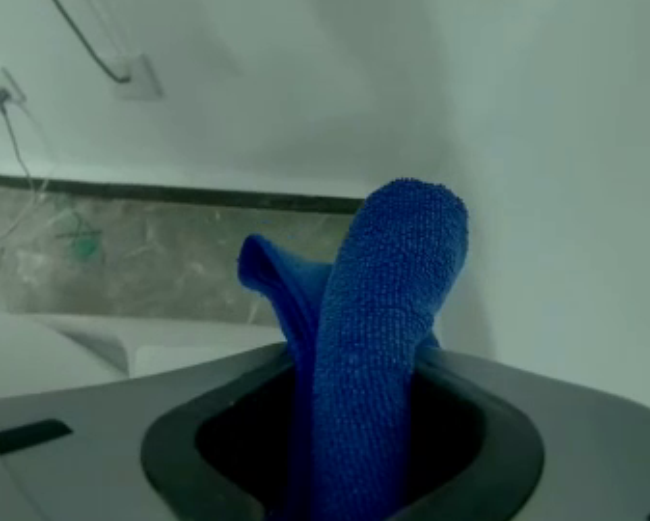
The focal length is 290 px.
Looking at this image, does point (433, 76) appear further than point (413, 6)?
Yes

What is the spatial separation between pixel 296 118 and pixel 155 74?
242 millimetres

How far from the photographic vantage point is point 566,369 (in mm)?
255

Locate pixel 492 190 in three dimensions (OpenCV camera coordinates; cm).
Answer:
(26.0, -10.2, 39.6)

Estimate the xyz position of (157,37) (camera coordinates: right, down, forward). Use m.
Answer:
(-0.243, -0.294, 0.301)

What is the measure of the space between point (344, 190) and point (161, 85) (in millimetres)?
428

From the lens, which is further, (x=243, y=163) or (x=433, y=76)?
(x=243, y=163)

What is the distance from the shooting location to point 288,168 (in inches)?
23.35

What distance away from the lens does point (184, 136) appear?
501 mm

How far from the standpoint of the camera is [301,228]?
731 mm

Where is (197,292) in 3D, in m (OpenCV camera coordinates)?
(-0.298, 0.080, 0.671)

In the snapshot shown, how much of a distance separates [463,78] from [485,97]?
55 mm

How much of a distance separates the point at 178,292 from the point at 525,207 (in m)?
0.71

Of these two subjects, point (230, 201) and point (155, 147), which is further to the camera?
point (230, 201)

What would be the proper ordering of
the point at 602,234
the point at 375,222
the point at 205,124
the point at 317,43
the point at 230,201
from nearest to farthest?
the point at 375,222 → the point at 602,234 → the point at 317,43 → the point at 205,124 → the point at 230,201

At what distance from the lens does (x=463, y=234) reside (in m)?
0.10

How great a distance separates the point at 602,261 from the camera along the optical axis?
0.21 metres

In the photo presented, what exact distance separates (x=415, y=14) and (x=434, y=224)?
344mm

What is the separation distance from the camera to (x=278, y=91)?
15.70 inches

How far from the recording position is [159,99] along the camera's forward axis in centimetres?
41.0

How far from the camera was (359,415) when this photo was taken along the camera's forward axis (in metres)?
0.09

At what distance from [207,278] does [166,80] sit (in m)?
0.44

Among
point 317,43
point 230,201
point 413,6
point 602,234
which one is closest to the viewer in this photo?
point 602,234
